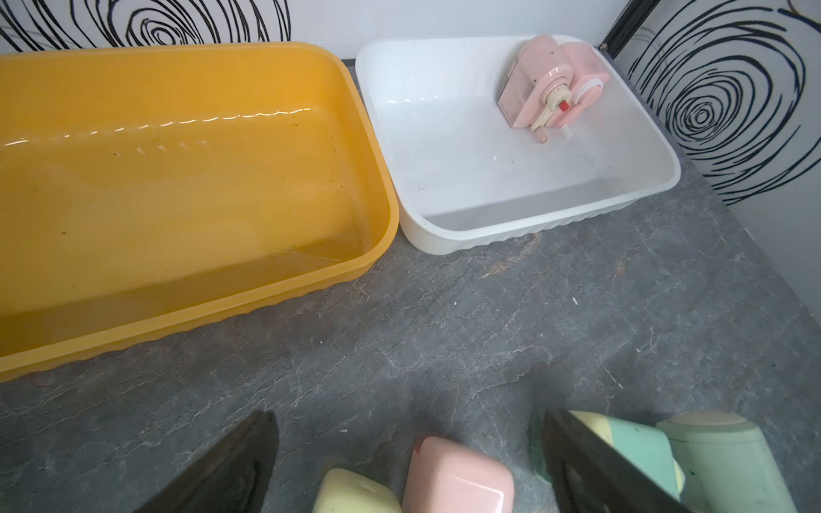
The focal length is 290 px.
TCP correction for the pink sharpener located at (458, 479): 3 cm right, 10 cm down
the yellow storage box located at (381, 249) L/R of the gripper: left
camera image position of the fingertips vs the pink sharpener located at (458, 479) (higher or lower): higher
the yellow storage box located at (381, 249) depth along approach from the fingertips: 15 cm
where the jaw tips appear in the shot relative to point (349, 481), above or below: above
